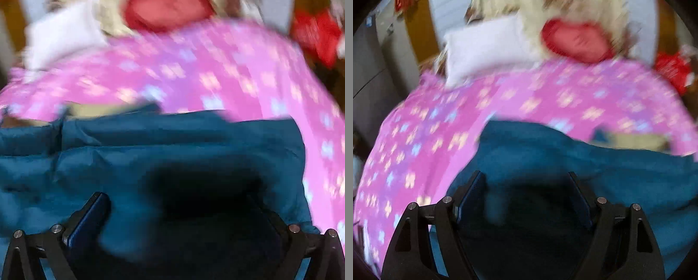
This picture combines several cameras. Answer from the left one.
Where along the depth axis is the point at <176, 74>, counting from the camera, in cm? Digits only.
30.2

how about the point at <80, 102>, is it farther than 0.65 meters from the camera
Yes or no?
no

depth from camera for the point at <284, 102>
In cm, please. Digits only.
24.6

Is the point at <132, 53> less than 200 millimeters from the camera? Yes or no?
no

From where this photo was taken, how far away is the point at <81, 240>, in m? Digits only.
0.063

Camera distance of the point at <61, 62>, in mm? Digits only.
475

